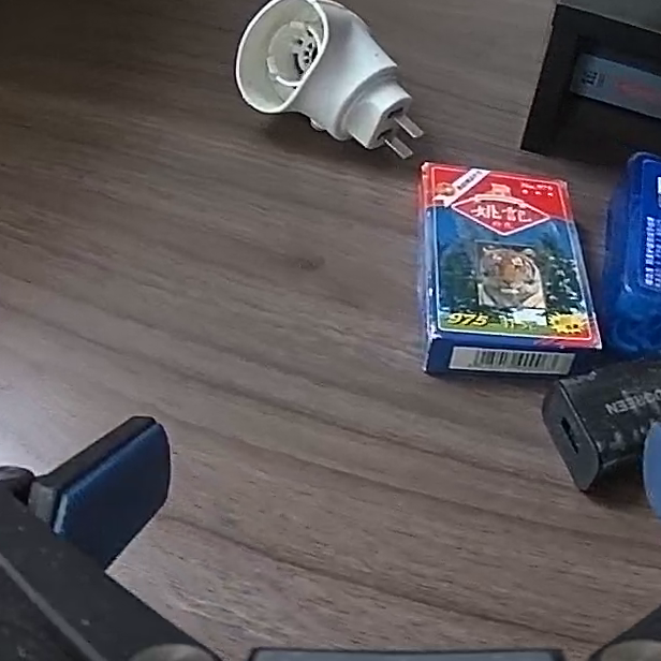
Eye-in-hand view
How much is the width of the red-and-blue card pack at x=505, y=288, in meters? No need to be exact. Around 0.06 meters
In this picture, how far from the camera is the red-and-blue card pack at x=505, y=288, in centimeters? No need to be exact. Around 28 centimeters
